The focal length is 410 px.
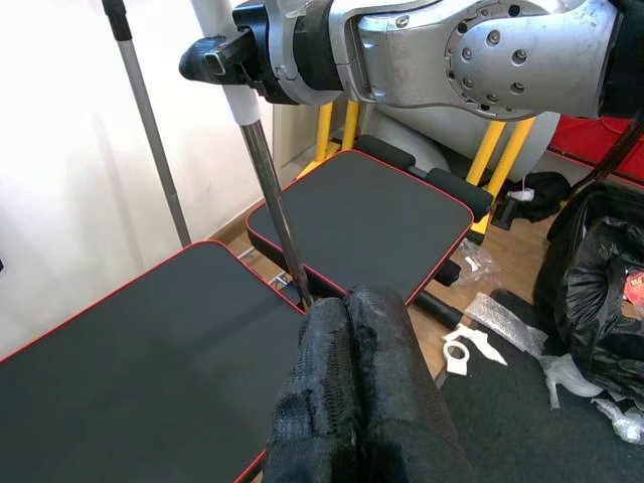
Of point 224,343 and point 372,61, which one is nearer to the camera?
point 372,61

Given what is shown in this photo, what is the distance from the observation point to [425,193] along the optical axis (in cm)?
68.4

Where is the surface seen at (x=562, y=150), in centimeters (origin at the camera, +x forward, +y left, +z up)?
(123.6, -71.4, 27.3)

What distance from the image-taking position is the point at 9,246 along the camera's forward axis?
0.643 meters

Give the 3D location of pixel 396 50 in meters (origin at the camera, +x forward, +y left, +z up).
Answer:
(0.203, -0.034, 0.095)

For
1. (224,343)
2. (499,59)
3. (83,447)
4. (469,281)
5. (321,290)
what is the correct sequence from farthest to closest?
(469,281) > (321,290) > (224,343) > (83,447) > (499,59)

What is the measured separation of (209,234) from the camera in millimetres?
1055

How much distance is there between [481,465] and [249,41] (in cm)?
85.5

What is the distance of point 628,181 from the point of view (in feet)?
3.873

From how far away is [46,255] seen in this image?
704 millimetres

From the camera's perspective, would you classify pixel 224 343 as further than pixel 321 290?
No

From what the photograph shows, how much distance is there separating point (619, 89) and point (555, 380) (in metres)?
0.923

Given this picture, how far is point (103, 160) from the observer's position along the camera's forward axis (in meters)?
0.712

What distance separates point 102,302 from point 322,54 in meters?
0.404

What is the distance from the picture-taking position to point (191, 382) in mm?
415

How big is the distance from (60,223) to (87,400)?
1.389 ft

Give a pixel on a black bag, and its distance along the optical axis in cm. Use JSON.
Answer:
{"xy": [604, 273], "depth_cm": 89.4}

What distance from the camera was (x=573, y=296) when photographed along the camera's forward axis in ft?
2.825
